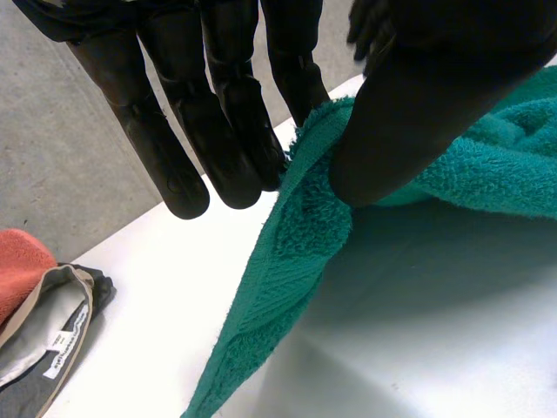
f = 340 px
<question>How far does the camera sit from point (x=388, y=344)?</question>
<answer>It's 21.6 cm away.</answer>
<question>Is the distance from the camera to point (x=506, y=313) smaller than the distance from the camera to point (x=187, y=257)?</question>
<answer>yes</answer>
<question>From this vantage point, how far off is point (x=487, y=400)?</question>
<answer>Estimated at 17.1 cm.</answer>
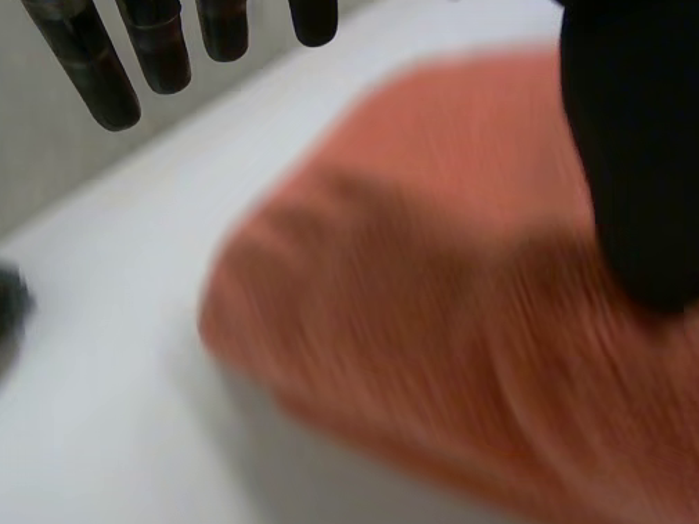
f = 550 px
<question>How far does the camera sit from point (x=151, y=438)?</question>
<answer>It's 21.9 cm away.</answer>
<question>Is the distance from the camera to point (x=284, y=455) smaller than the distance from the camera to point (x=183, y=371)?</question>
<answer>yes</answer>
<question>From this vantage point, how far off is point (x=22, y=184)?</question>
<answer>Estimated at 57.0 cm.</answer>
